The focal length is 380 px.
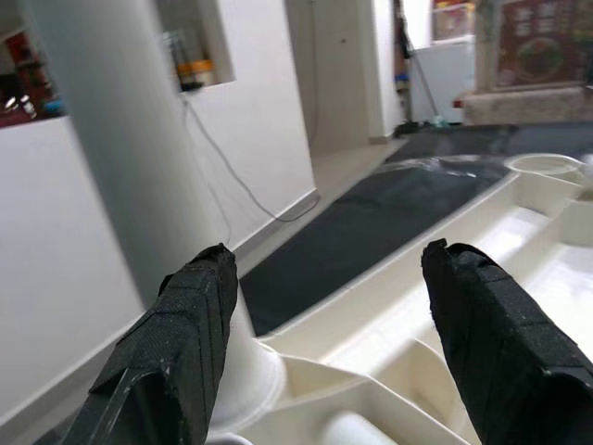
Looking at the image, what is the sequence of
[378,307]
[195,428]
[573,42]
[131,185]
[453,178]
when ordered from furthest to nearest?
1. [573,42]
2. [453,178]
3. [378,307]
4. [131,185]
5. [195,428]

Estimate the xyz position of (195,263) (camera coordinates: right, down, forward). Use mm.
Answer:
(-25, 11, 94)

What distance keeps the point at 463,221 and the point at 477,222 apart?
0.01 metres

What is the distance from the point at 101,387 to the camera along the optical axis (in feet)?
0.19

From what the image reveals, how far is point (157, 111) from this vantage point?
11.7 cm

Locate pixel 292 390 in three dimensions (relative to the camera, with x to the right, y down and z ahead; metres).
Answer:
(-0.001, 0.070, 0.156)

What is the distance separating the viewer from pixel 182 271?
0.291 feet

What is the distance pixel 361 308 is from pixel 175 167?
128mm

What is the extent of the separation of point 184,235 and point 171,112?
40mm

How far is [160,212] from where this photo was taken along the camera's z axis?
121mm

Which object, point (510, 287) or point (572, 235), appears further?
point (572, 235)

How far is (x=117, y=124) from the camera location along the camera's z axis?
11.2cm

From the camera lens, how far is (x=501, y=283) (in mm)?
75

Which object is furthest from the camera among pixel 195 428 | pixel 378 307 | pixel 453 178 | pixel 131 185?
pixel 453 178

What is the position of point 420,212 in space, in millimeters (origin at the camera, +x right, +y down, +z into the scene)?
(122, -8, 366)

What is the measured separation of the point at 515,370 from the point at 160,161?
107 mm

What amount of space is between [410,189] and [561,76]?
0.66 m

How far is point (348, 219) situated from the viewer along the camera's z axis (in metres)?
0.38

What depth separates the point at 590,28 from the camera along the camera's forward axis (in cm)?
76.1

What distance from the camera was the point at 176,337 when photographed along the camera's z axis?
2.55 inches

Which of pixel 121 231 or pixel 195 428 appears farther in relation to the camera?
pixel 121 231

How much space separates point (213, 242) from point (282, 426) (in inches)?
2.93

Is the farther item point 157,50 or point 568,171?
point 568,171
